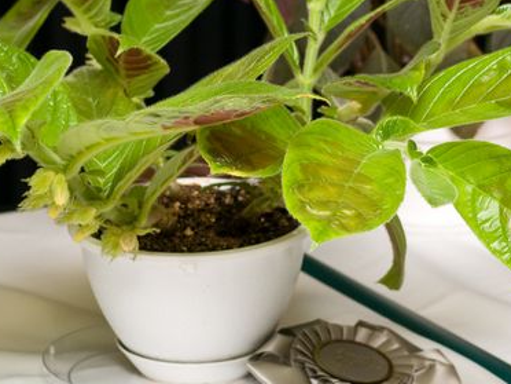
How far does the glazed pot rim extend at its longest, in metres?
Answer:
0.13m.
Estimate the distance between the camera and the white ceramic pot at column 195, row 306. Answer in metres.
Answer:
1.29m.
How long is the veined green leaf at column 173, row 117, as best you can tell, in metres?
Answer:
0.13m.
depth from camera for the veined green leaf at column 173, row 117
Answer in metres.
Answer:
1.17m.
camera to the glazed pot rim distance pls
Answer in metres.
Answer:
1.28m.
